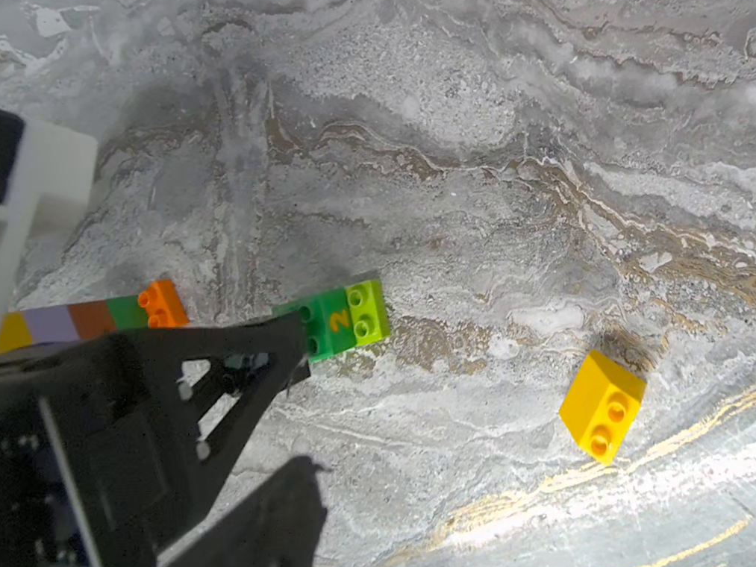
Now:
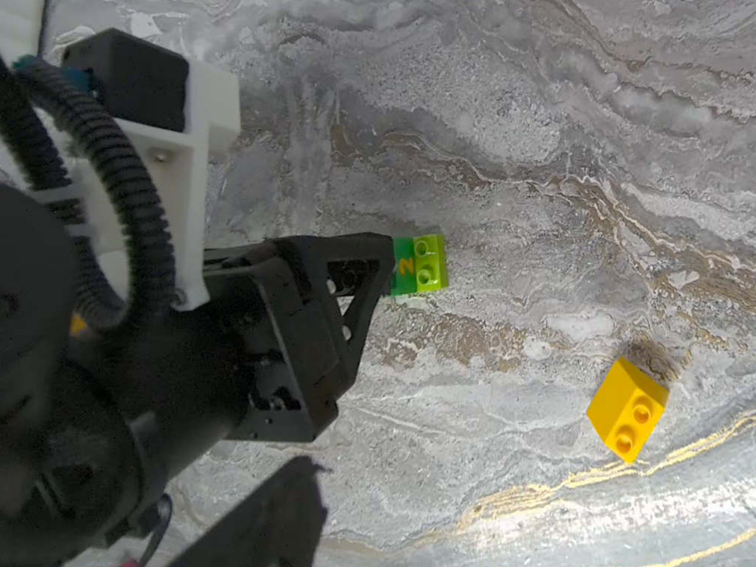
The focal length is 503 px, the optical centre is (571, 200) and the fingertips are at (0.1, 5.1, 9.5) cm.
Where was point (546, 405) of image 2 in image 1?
[517, 407]
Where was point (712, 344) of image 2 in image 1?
[689, 329]
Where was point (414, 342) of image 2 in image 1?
[371, 350]
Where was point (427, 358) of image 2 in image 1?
[386, 366]
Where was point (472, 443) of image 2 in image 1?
[440, 453]
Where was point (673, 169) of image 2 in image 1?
[638, 144]
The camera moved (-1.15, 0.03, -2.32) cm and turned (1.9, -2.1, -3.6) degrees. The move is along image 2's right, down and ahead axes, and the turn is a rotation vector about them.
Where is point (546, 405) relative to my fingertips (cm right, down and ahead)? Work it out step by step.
In image 1: (517, 407)
Lens distortion: small
Corrected for the turn = (517, 407) rotated by (-1.9, 2.1, 3.6) degrees = (521, 423)
Disparity in x = 521 − 546 = -25 px
Pixels from centre = 521 − 571 = -50 px
Depth = (focal length × move right − pixels from centre × move ahead) / disparity = (503 × (-1.15) − (-50) × (-2.32)) / (-25) = (-578.45 − 116) / (-25) = -694.45 / (-25) = 27.8 cm
Right of the camera ≈ -1.4 cm
Down from the camera ≈ 10.6 cm
Offset = (right, down, depth) − fingertips = (-1.4, 10.6, 27.8) − (0.1, 5.1, 9.5) = (-1.5, 5.5, 18.3) cm
Would closing now pinch that exact spot? no
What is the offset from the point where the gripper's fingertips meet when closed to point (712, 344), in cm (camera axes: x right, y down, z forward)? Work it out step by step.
In image 1: (689, 329)
Lens distortion: small, but non-square pixels can throw off triangulation
Depth ≈ 26.6 cm
Right of the camera ≈ 7.5 cm
Down from the camera ≈ 7.1 cm
Offset = (right, down, depth) − fingertips = (7.5, 7.1, 26.6) − (0.1, 5.1, 9.5) = (7.4, 2.0, 17.1) cm
Would closing now pinch that exact spot? no
